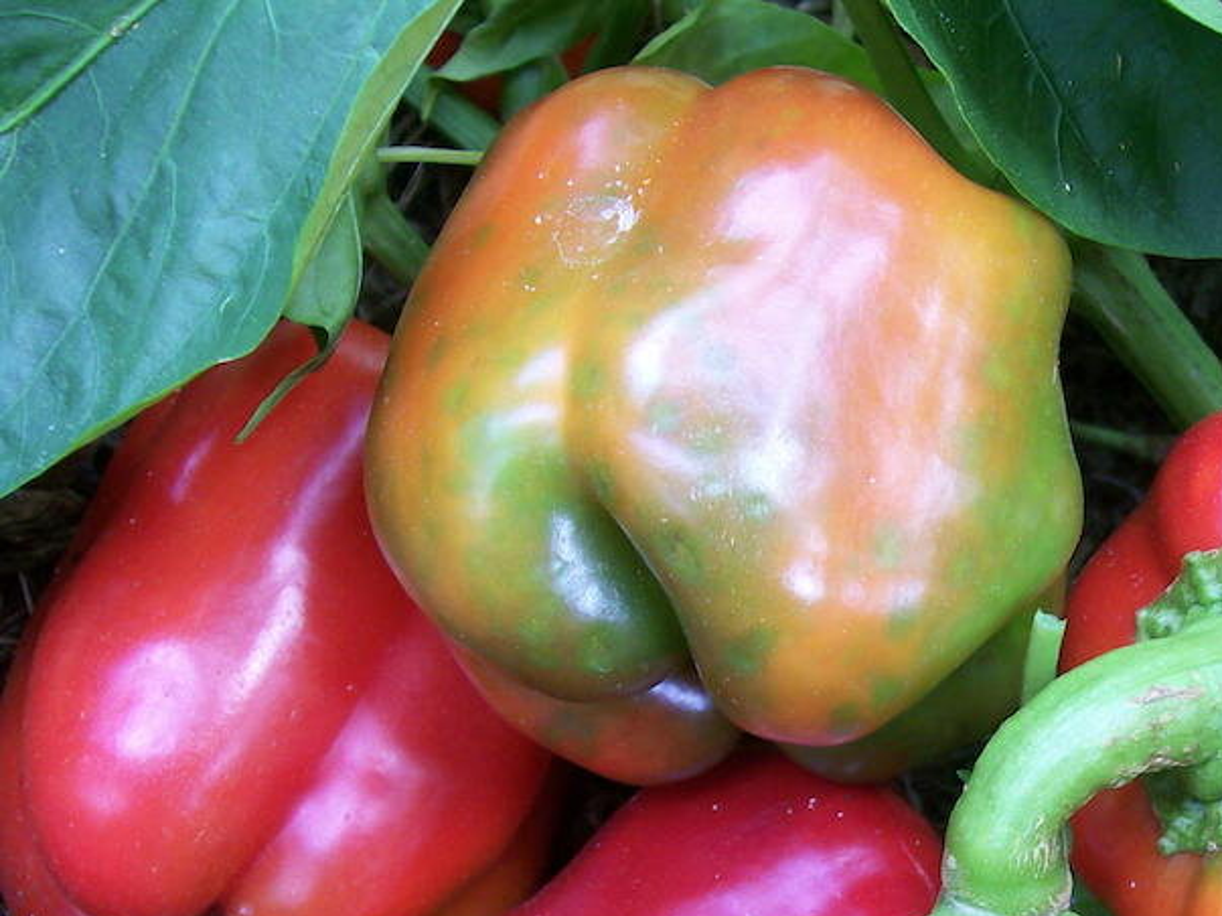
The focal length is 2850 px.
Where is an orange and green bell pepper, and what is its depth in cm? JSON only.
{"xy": [732, 426], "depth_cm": 31.3}
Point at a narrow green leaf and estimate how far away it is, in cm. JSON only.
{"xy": [321, 302], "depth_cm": 33.2}
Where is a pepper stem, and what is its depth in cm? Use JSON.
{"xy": [1156, 728], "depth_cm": 30.9}
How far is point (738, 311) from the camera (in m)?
0.315
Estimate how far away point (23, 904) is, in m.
0.382
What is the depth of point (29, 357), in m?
0.322
